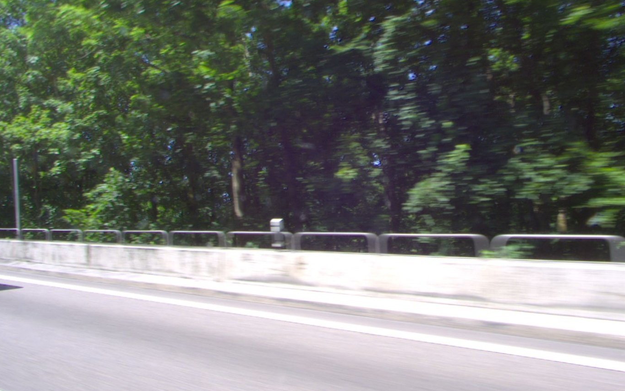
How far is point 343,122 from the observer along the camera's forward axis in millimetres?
17095

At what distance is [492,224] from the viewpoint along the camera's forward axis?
1076 inches

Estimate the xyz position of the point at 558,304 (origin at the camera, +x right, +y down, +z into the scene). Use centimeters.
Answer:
(353, 149, 612)

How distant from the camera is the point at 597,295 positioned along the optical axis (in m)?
5.84

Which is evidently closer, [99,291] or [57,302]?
[57,302]

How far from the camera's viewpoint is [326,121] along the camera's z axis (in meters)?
17.1

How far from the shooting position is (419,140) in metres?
13.6

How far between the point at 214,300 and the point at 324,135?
824 centimetres

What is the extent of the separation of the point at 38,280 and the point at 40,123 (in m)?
11.3

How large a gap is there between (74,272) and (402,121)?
10000 mm

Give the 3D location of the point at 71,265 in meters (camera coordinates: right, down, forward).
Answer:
(-7.45, 2.09, 14.53)

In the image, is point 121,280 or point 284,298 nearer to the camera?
point 284,298

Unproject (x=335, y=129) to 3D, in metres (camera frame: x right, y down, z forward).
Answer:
(0.85, -2.31, 16.36)

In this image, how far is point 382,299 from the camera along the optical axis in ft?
25.7

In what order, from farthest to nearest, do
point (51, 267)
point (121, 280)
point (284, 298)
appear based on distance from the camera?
point (51, 267) > point (121, 280) > point (284, 298)

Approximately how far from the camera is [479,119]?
37.0 feet

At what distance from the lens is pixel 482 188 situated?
37.2ft

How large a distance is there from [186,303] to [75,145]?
1919 cm

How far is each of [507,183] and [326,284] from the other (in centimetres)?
524

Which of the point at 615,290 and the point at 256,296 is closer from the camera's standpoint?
the point at 615,290

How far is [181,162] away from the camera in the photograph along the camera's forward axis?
19.7 m

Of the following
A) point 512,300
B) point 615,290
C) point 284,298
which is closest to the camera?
point 615,290

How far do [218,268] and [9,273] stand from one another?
7.81 m
